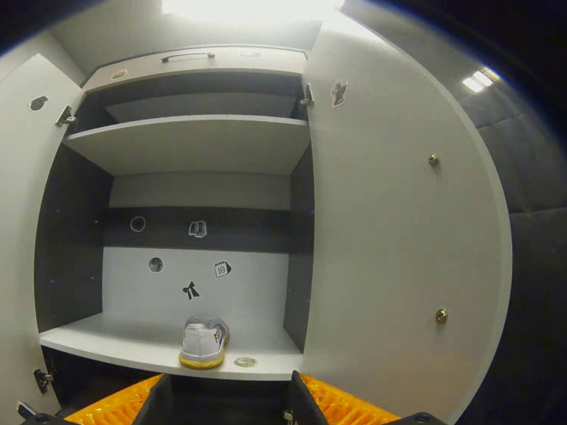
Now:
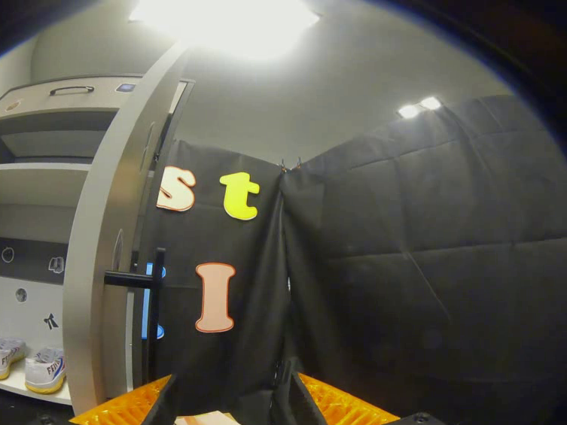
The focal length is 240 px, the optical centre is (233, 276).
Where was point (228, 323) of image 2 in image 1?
hidden
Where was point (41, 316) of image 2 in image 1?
[180, 285]
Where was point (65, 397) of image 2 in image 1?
[231, 370]
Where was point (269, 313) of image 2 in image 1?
hidden
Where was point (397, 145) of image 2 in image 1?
[488, 113]
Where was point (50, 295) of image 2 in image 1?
[192, 262]
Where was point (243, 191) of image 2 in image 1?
hidden
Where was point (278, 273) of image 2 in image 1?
hidden
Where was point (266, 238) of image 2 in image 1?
hidden
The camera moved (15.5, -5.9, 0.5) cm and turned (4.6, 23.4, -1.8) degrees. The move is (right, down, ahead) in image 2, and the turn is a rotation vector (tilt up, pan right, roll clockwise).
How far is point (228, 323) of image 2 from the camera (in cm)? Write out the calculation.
Match in image 1: hidden, so can't triangulate
Depth by eye: about 96.1 cm
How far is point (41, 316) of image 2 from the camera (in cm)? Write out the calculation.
Match in image 1: (180, 285)
Lens distortion: too large to triangulate
Depth by eye: about 48.2 cm
